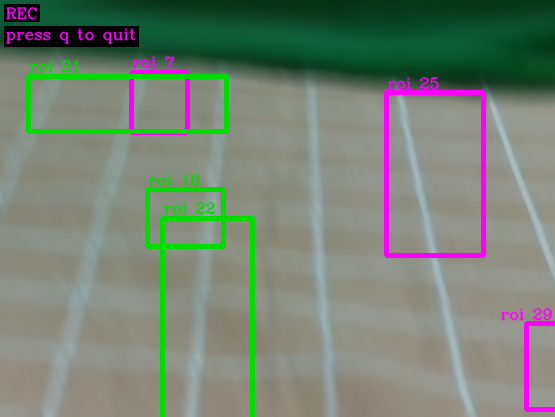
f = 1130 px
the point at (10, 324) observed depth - 410 millimeters.
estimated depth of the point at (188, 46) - 631 millimeters.
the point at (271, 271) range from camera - 456 millimeters.
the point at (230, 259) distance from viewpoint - 460 millimeters.
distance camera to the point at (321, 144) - 555 millimeters.
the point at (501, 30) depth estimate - 637 millimeters.
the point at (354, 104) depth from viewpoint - 600 millimeters.
